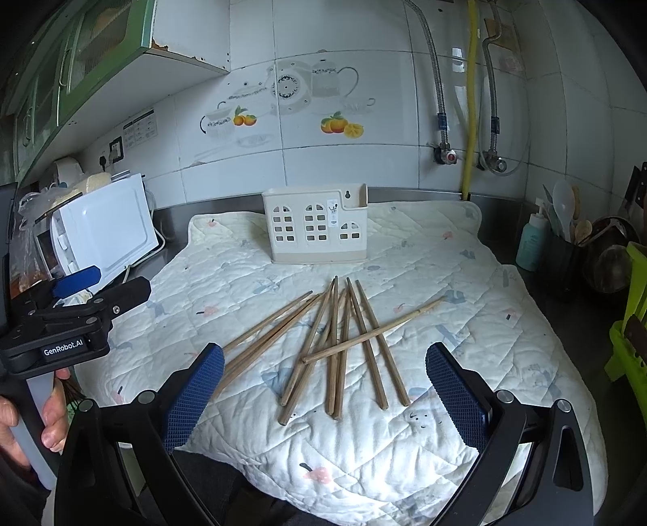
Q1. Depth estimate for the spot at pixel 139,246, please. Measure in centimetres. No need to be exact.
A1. approx. 58 centimeters

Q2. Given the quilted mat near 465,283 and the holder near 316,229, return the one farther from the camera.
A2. the holder

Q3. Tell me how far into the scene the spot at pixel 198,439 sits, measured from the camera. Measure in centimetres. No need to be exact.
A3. approx. 19 centimeters

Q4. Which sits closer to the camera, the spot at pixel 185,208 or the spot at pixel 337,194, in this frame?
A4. the spot at pixel 337,194

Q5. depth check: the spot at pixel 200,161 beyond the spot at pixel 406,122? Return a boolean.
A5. true

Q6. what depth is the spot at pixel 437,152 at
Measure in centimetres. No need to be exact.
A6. approx. 49 centimeters

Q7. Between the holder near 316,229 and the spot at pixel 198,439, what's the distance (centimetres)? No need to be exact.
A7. approx. 38 centimeters

